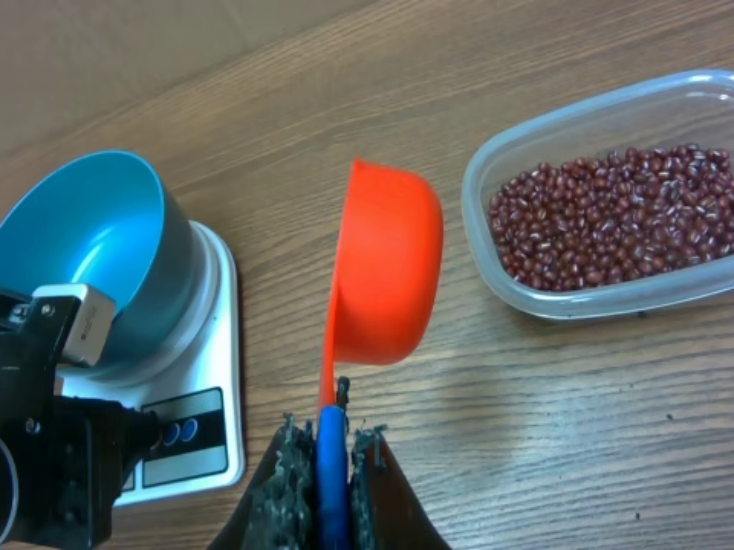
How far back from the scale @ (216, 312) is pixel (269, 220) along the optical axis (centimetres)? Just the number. 5.5
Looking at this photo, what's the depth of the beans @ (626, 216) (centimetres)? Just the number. 27.1
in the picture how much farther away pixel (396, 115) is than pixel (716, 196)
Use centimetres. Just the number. 14.5
